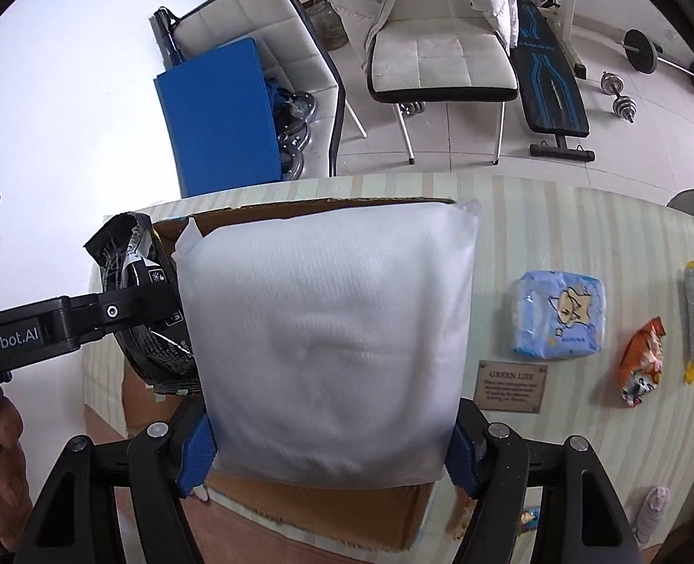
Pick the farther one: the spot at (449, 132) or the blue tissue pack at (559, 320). Farther: the spot at (449, 132)
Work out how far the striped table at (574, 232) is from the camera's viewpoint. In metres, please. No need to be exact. Depth: 0.26 m.
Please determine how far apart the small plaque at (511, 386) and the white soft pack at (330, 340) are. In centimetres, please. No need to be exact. approx 27 cm
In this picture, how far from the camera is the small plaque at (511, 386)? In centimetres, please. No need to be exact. I'd estimate 26 cm.
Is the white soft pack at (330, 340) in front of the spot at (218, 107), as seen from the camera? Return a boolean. true
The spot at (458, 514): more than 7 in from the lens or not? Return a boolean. true
